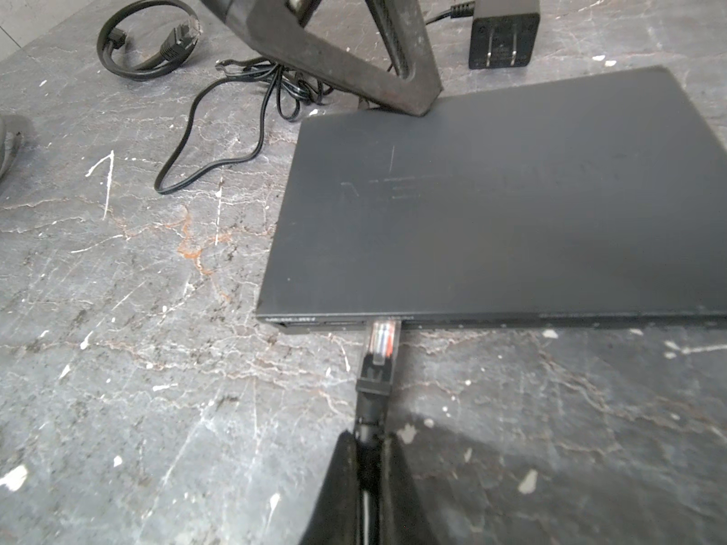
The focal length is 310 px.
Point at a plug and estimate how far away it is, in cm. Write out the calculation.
Location: (506, 19)
Edges: (471, 34), (535, 34)
Span in pixels = 535 - 471 = 64 px
Physical span ≈ 3.5 cm
Distance = focal length * physical span / span in pixels = 310 * 3.5 / 64 = 17.0 cm
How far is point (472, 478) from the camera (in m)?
0.093
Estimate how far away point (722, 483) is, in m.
0.083
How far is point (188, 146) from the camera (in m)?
0.209
